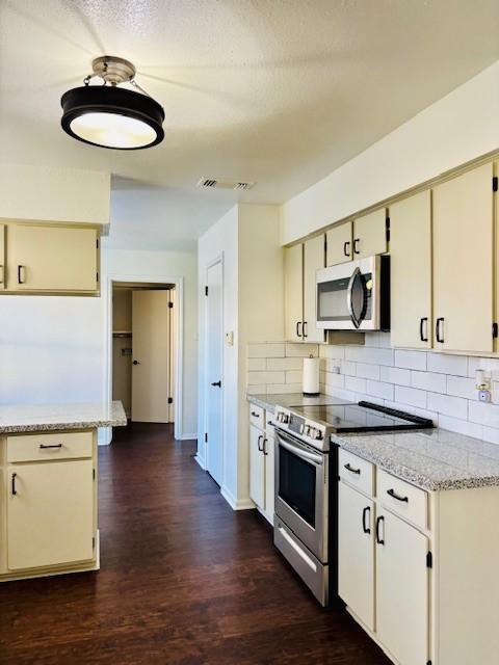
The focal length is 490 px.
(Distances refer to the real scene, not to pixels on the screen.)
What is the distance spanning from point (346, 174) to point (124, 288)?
223 inches

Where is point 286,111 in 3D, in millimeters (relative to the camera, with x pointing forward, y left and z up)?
(2346, -177, 1059)

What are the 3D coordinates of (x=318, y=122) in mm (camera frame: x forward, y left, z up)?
(2457, -347, 1057)

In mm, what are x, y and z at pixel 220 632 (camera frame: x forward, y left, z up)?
(2346, 137, -1438)

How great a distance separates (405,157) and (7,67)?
1.82 m

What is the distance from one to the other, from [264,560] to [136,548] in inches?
34.3

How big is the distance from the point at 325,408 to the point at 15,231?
2276 mm

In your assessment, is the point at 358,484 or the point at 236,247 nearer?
the point at 358,484

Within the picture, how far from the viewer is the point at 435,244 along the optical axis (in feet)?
7.52

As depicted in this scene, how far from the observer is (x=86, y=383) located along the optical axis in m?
5.80

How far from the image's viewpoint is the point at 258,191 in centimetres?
367

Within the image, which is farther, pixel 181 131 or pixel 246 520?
pixel 246 520

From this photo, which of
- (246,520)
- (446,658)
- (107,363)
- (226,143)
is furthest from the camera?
(107,363)

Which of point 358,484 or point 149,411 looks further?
point 149,411

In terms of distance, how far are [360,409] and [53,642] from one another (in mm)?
2076

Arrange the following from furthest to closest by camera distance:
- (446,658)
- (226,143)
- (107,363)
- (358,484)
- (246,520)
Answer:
(107,363), (246,520), (226,143), (358,484), (446,658)

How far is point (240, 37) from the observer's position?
1767 millimetres

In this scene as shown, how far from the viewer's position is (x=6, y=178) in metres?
3.02

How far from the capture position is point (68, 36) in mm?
1754

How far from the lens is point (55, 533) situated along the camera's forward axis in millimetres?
2852

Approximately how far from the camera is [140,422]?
7.78 m

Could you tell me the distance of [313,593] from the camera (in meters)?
2.64

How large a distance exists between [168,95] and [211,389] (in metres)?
3.16
